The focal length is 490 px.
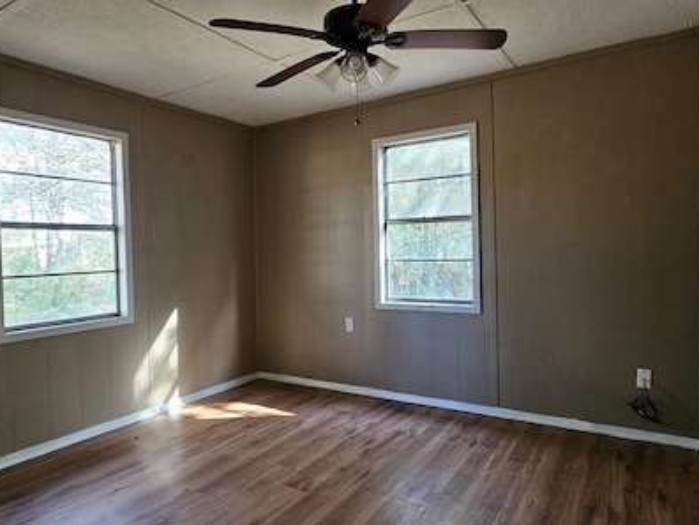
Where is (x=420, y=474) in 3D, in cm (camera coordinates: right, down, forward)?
(40, 119, 276)

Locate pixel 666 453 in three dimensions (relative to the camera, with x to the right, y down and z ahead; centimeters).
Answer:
(186, 112, 293)

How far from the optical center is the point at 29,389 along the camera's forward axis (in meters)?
3.08

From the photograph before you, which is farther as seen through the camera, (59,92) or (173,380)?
(173,380)

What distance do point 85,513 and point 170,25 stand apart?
2.54 metres

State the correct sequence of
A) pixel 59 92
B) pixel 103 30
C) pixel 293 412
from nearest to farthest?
pixel 103 30 → pixel 59 92 → pixel 293 412

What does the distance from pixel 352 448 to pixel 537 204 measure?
2.07m

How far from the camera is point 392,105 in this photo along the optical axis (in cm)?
401

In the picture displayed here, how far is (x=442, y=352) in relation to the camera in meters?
3.86

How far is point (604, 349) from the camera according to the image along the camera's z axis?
322 cm

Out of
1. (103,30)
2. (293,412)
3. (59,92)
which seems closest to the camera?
(103,30)

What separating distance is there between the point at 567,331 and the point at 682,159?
125cm

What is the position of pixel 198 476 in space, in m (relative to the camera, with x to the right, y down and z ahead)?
(-0.86, 1.21, 2.77)

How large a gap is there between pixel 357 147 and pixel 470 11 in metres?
1.77

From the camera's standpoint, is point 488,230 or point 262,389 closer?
point 488,230

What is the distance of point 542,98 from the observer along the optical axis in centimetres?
338

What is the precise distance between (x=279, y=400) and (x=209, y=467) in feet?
4.29

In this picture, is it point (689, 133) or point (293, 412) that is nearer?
point (689, 133)

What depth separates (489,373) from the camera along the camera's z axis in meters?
3.65

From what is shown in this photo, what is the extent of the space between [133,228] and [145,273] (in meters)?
0.36

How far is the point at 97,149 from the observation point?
139 inches

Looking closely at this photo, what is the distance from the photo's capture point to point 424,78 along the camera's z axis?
3.59m

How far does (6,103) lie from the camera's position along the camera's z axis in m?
2.96
